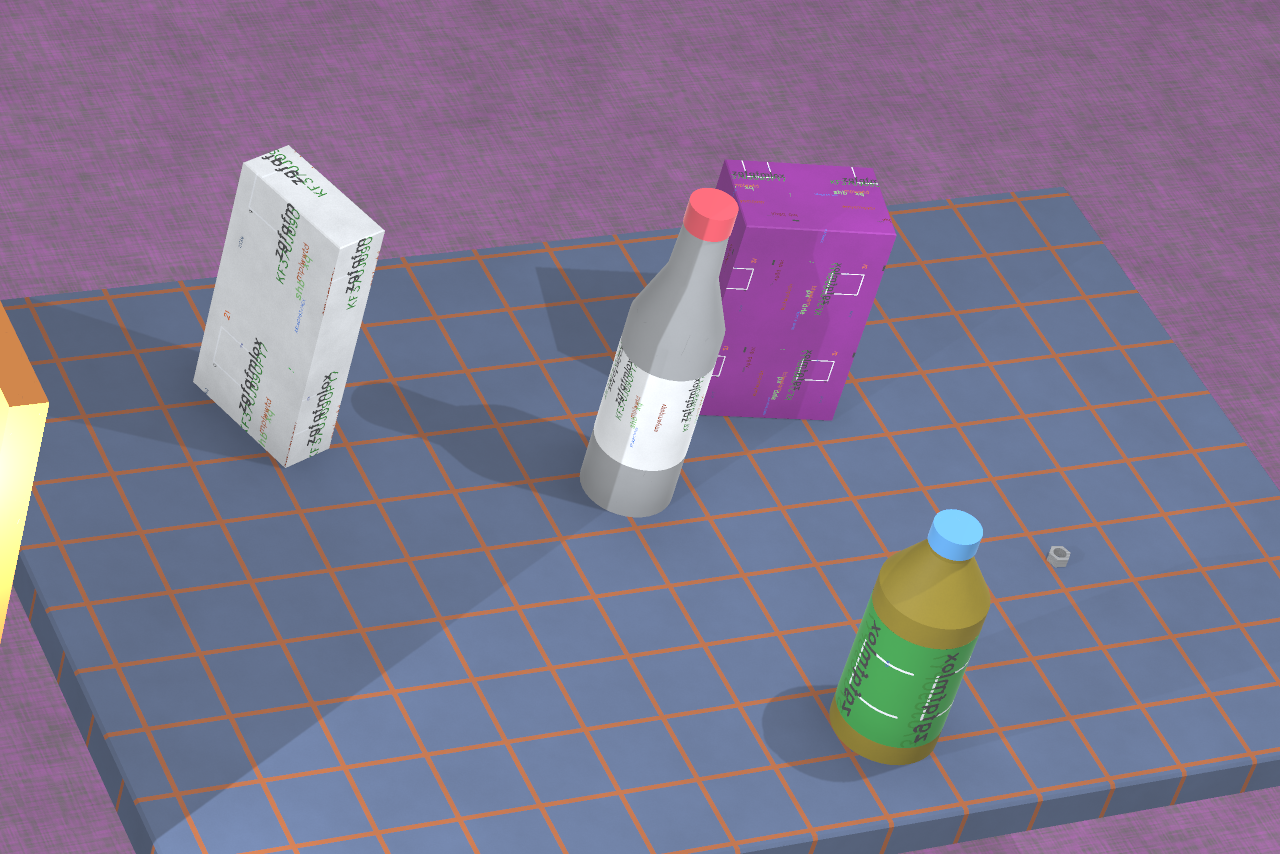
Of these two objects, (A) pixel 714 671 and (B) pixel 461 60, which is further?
(B) pixel 461 60

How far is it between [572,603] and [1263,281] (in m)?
1.594

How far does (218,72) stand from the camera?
421.1 cm

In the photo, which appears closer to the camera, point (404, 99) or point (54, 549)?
point (54, 549)

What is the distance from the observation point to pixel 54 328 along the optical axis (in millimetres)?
2966

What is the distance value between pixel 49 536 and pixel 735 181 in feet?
1.604

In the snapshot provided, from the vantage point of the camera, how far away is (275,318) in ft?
9.428

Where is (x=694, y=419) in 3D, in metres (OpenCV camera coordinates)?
(0.034, -0.005, 2.926)

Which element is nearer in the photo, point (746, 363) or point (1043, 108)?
point (746, 363)

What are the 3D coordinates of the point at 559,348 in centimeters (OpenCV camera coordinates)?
(-5.2, -5.1, 306.6)

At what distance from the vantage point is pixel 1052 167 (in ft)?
14.425

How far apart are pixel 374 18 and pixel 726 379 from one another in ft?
4.495

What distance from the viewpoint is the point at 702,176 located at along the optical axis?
13.985ft

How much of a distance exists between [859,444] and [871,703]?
11.24 inches

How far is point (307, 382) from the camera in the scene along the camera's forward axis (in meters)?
2.874

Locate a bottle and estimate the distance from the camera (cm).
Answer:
(913,645), 278.5 cm

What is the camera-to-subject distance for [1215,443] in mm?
3151

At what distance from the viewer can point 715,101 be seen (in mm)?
4351
